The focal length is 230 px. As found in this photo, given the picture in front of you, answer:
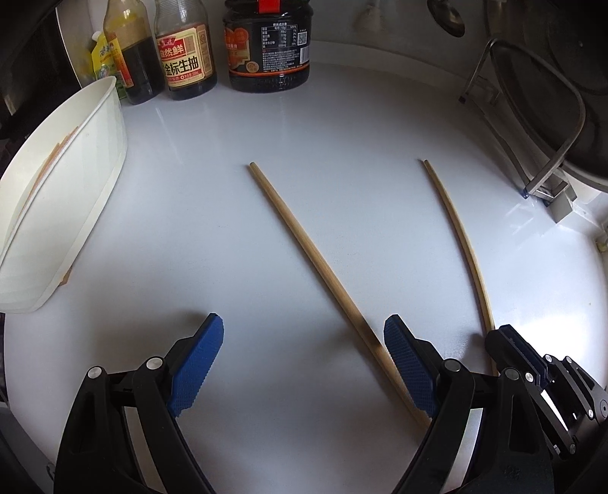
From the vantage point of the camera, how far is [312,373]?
0.11 meters

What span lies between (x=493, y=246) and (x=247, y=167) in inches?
8.49

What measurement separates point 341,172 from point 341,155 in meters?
0.02

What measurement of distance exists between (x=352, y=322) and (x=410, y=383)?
2.02 inches

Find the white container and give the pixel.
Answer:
[76,182]

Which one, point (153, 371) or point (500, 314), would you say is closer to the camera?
point (153, 371)

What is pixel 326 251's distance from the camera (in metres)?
0.14

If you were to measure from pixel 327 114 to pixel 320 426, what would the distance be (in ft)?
0.83

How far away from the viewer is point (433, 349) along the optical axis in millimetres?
79

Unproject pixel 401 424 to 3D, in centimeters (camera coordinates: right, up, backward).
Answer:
(5.7, -9.9, -10.0)

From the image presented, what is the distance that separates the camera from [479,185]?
0.18m

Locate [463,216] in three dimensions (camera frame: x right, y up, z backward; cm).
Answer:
(13.5, 3.2, -16.2)

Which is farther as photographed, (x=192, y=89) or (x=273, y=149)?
(x=192, y=89)

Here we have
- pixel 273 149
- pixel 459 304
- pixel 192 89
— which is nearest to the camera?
pixel 459 304

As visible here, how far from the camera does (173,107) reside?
214 millimetres

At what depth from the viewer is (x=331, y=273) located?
133 mm

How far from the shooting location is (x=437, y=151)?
19.4cm

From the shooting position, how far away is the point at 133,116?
0.701 ft
